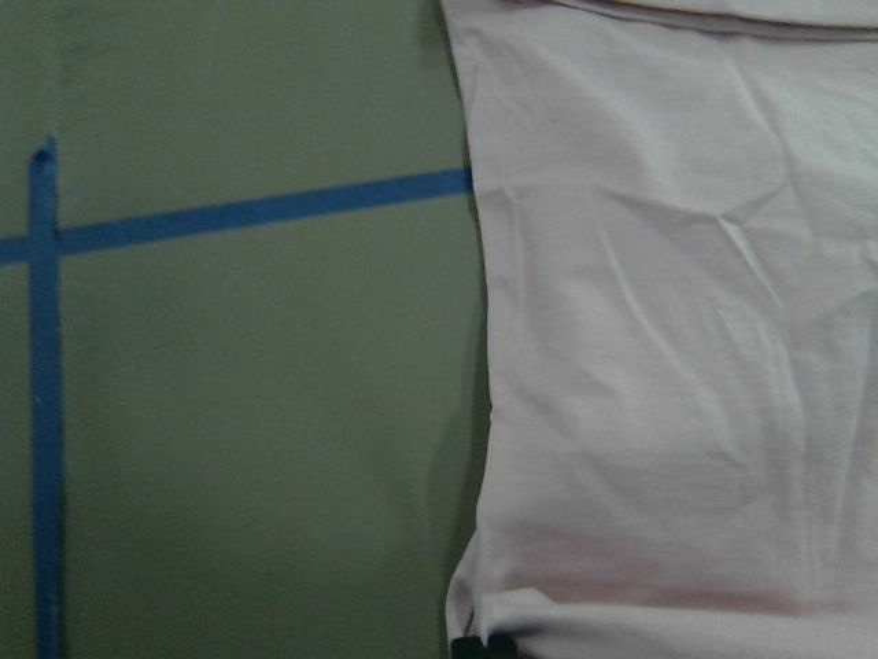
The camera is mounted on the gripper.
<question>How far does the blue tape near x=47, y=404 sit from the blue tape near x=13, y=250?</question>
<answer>About 5.6 cm apart.</answer>
